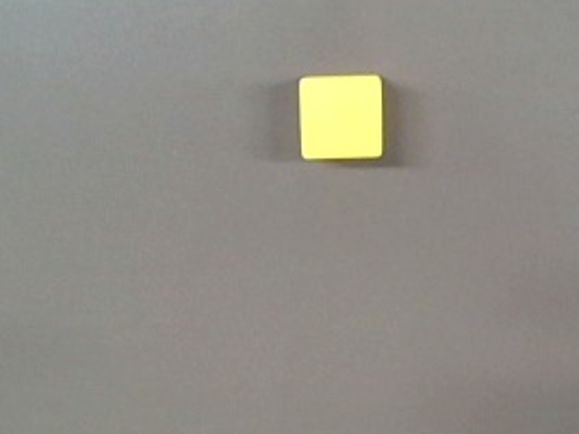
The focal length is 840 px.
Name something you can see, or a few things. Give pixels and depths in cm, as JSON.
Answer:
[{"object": "block", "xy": [343, 118], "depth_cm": 51.9}]

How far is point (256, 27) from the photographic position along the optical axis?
0.561m

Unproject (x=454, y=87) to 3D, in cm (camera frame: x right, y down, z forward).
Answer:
(11.0, -8.5, 55.4)

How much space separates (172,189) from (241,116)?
71mm

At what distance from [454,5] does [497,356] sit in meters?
0.244

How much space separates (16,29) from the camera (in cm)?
57.9

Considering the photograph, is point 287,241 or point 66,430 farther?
point 66,430

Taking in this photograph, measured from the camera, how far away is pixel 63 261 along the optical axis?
608 mm

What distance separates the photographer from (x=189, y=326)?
1.992 ft

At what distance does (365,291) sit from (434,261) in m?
0.053

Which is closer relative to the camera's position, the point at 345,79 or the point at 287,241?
the point at 345,79

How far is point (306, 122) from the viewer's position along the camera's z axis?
52.2 cm

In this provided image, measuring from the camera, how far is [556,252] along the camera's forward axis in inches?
22.35

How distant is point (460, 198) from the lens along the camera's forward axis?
0.568m

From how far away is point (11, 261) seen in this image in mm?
612

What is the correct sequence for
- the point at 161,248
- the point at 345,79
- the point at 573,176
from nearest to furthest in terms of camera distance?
the point at 345,79 → the point at 573,176 → the point at 161,248

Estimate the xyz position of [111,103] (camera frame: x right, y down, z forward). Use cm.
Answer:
(-11.9, -7.6, 58.1)

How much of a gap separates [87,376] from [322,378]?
0.172m
